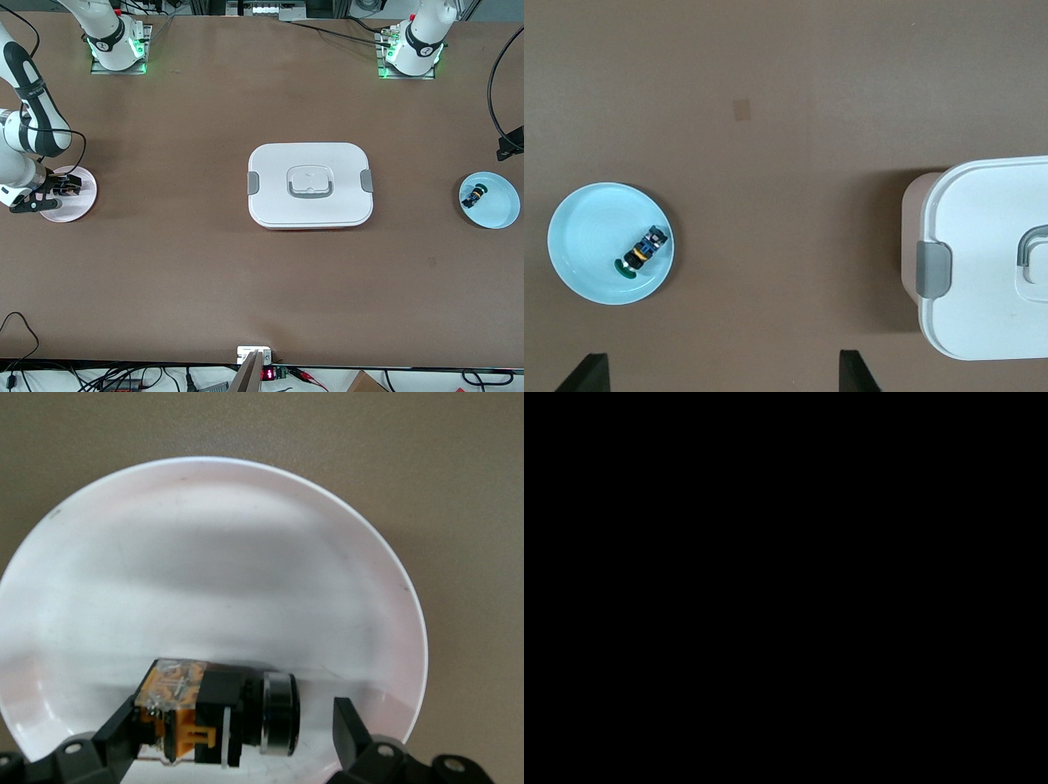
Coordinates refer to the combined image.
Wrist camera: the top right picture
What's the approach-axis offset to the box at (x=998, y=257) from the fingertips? 27.5 cm
